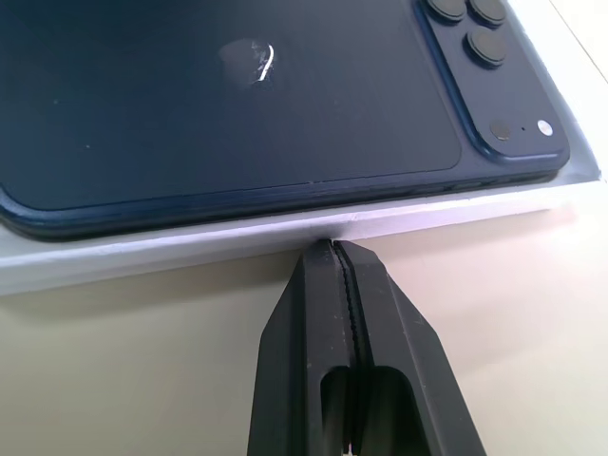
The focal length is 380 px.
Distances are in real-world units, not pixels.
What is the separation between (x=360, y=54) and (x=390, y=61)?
0.033ft

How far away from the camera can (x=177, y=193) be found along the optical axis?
0.252 ft

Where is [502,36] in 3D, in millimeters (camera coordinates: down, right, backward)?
(-66, 70, -128)

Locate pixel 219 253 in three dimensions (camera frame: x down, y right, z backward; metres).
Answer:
(0.006, -0.019, -0.089)

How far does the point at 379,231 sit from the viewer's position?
10.5cm

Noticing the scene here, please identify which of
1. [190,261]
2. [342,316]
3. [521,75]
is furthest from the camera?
[521,75]

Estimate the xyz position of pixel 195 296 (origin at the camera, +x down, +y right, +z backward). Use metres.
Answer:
(0.017, -0.026, -0.093)

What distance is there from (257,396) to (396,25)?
0.376ft

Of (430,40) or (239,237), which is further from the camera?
(430,40)

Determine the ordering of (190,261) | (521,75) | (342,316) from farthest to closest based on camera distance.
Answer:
1. (521,75)
2. (190,261)
3. (342,316)

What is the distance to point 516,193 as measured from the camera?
114 mm

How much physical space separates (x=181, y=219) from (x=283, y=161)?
0.086ft

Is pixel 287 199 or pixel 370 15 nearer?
pixel 287 199

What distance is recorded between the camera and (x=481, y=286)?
0.396 feet

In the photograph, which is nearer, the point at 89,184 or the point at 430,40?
the point at 89,184

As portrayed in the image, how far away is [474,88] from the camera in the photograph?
11.4cm

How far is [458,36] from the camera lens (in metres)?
0.12

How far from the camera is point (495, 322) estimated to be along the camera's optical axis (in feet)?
0.38

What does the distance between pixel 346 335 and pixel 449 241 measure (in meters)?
0.08

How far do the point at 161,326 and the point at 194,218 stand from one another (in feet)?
0.10

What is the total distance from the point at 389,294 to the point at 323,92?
0.185 feet

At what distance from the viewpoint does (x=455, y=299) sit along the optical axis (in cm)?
11.6

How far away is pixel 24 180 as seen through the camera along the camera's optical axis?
0.234 feet
